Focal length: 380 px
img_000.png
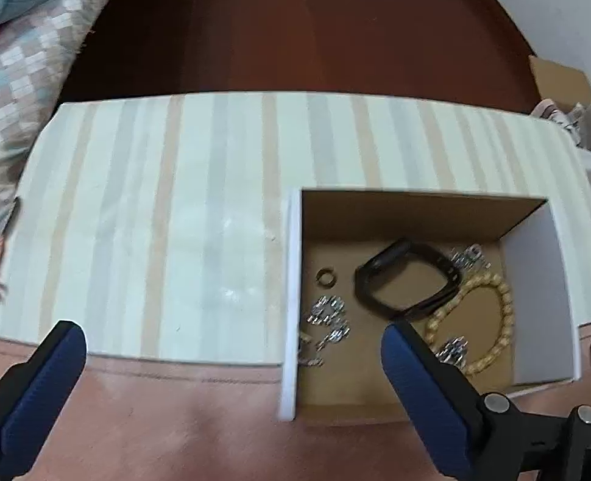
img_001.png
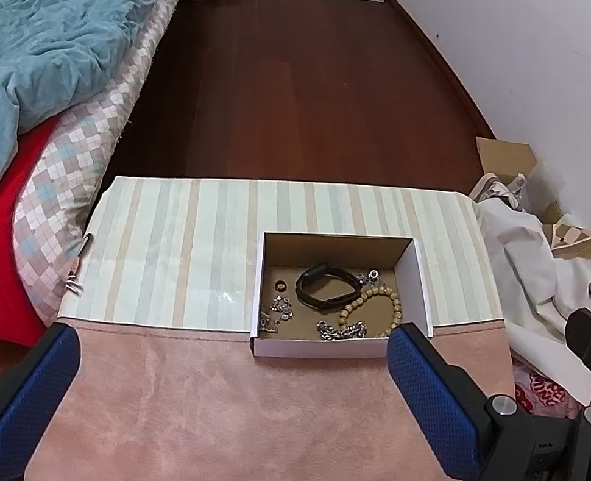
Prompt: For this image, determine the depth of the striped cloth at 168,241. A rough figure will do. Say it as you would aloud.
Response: Forty-seven centimetres.

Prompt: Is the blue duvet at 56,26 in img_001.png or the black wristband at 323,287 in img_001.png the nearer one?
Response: The black wristband.

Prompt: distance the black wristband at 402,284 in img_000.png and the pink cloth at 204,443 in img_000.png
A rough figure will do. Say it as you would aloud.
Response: Seventeen centimetres.

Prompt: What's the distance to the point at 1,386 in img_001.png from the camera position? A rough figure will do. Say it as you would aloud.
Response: Six centimetres.

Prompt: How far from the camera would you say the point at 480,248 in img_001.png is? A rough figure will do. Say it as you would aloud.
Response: Fifty-one centimetres.

